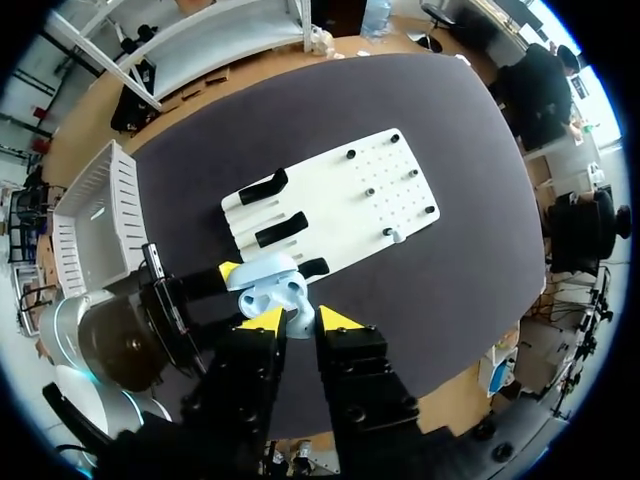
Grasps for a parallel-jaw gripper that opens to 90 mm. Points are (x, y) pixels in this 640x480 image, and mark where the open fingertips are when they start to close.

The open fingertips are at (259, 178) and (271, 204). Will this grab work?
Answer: Yes

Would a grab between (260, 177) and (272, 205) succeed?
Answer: Yes

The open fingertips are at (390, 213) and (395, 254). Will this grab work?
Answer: Yes

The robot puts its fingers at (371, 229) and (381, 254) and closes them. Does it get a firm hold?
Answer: No

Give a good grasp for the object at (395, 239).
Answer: [[380, 240], [401, 229]]

